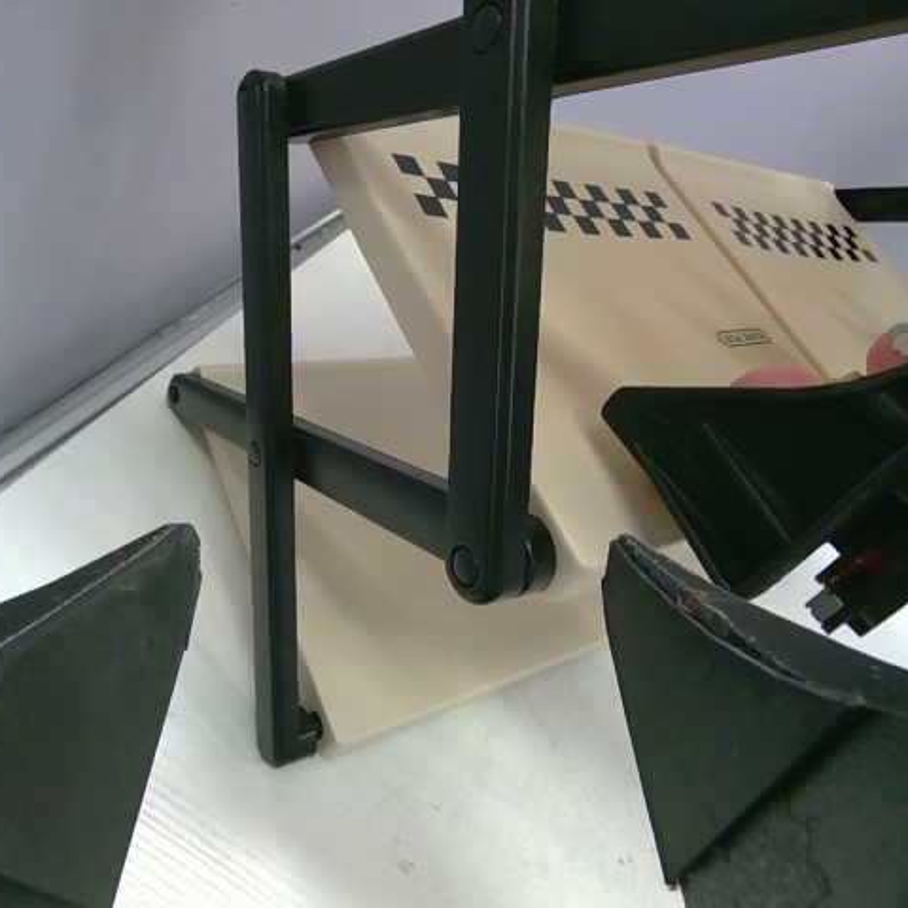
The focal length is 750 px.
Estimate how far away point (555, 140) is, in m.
0.392
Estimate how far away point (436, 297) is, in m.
0.267
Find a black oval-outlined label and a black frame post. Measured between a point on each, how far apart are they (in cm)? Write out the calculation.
Black oval-outlined label: at (750, 335), depth ≈ 37.2 cm
Black frame post: at (290, 729), depth ≈ 36.1 cm
Gap across the image ≈ 30.0 cm
Depth gap = 37.2 − 36.1 = 1.1 cm
Straight-line distance = √(gap across the image² + depth gap²) = √(30.0² + 1.1²) = 30.0 cm
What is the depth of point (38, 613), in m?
0.097
